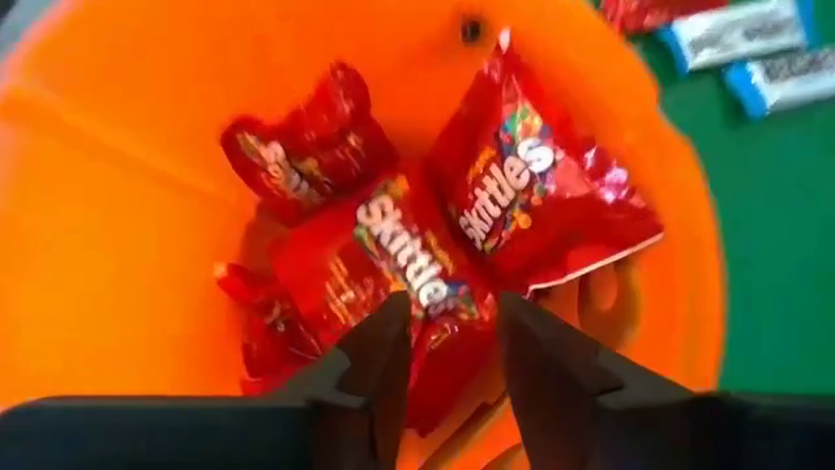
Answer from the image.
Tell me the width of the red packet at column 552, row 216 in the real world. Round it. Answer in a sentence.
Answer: In reality, the red packet at column 552, row 216 is 7 centimetres wide.
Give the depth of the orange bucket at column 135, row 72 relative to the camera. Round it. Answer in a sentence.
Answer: The orange bucket at column 135, row 72 sits 12 centimetres from the camera.
